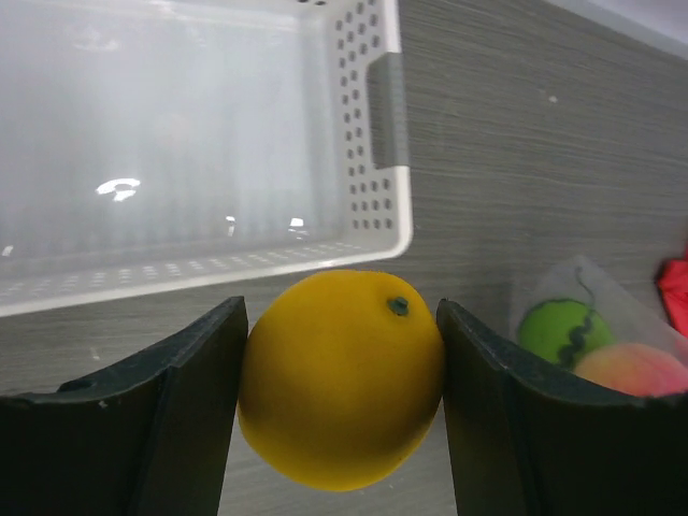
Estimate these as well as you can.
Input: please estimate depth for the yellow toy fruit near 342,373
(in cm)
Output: 11.0 cm
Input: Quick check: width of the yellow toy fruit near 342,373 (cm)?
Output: 5.8 cm
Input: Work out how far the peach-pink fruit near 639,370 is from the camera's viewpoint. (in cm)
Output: 30.9 cm
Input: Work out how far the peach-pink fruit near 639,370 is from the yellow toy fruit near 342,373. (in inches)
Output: 11.8 in
